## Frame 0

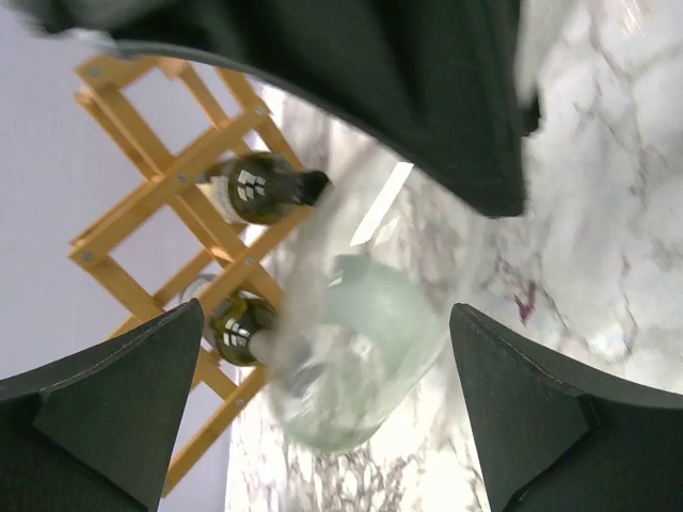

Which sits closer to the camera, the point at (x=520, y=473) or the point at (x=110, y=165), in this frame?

The point at (x=520, y=473).

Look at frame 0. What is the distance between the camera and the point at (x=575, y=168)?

24.0 cm.

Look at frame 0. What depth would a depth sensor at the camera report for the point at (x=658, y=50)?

20.7 cm.

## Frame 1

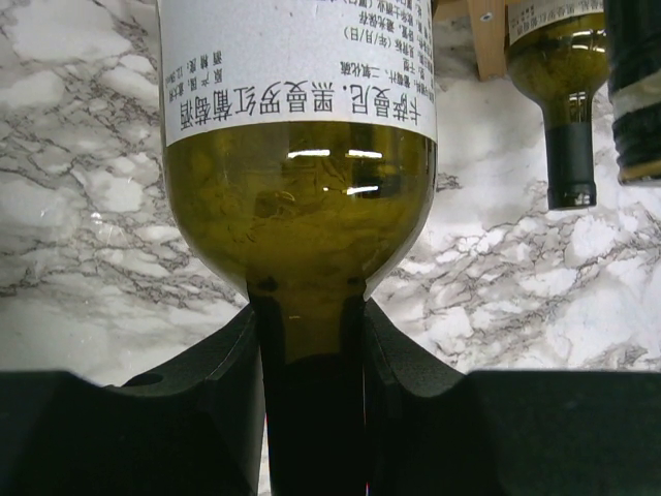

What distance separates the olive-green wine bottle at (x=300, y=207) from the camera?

8.4 cm.

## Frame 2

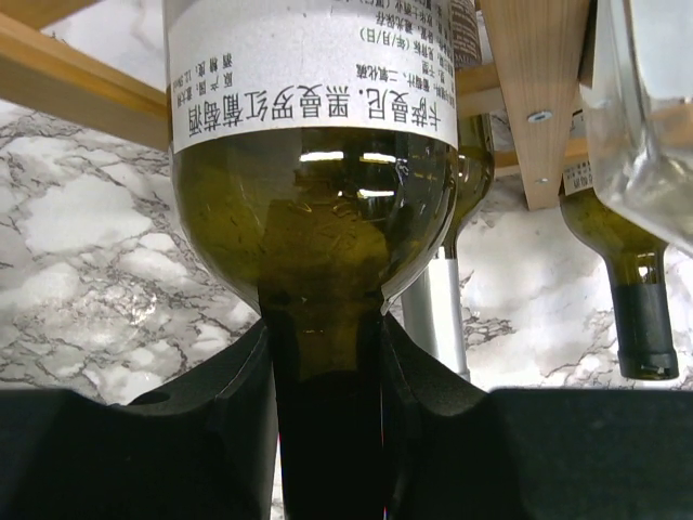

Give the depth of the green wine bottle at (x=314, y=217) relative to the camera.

8.7 cm.

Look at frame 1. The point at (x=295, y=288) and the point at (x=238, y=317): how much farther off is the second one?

2.2 cm.

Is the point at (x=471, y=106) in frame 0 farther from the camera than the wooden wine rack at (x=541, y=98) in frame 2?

No.

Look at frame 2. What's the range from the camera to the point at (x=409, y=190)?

9.0 cm.

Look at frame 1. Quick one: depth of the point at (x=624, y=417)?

3.2 cm.

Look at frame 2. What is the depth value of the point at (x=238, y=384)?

8.3 cm.

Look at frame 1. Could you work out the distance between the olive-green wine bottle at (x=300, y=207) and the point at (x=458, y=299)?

28.6 cm.

